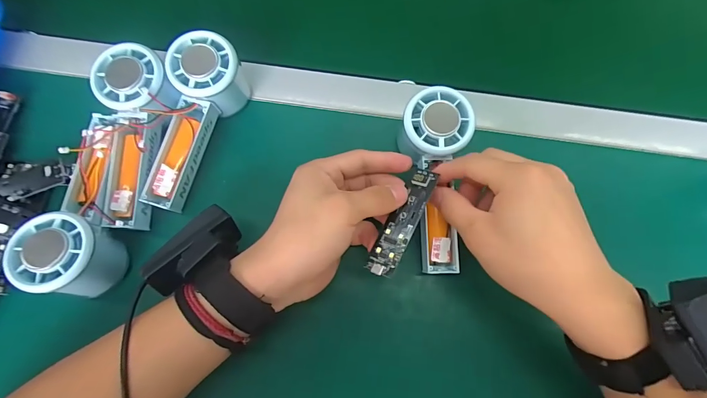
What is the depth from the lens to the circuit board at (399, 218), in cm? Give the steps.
Edges: (428, 169), (376, 275)
Physical size across the line of sight ~ 8.9 cm
Size in the image = sqrt((428 - 376)**2 + (275 - 169)**2) = 118 px
Focal length ~ 370 px
Distance = focal length * physical size / size in the image = 370 * 8.9 / 118 = 27.9 cm
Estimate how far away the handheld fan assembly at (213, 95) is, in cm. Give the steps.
Edges: (213, 31), (180, 213)
Physical size across the line of sight ~ 16.5 cm
Size in the image = sqrt((213 - 180)**2 + (213 - 31)**2) = 185 px
Distance = focal length * physical size / size in the image = 370 * 16.5 / 185 = 33.0 cm
